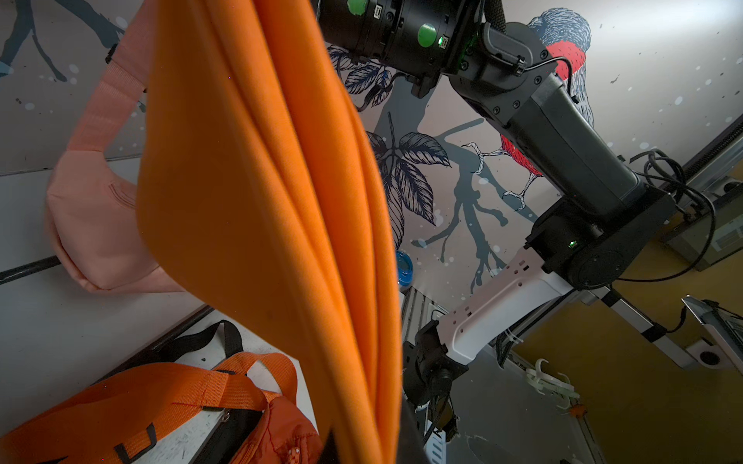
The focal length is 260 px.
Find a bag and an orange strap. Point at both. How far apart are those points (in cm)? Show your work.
Bag: pixel (101, 252), depth ~ 33.1 cm
Orange strap: pixel (114, 419), depth ~ 27.0 cm
Offset in the image plane ~ 17.5 cm
Depth offset = 33.1 - 27.0 = 6.1 cm
Straight-line distance = sqrt(offset in the image plane**2 + depth offset**2) = sqrt(17.5**2 + 6.1**2) = 18.5 cm
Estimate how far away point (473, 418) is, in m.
0.534
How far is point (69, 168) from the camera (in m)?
0.343
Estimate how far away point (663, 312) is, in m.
0.622
